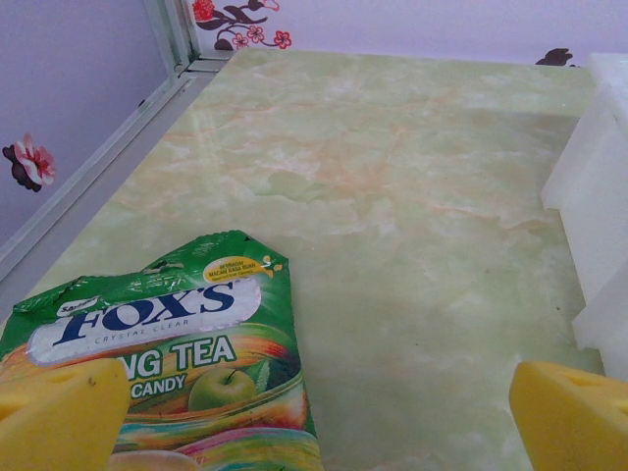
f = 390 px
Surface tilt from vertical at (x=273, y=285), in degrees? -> 66
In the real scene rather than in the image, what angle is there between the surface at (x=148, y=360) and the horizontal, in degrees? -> 6
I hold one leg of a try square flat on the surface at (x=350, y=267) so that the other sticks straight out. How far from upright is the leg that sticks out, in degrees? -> 0
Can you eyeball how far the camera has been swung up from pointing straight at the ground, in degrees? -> 42
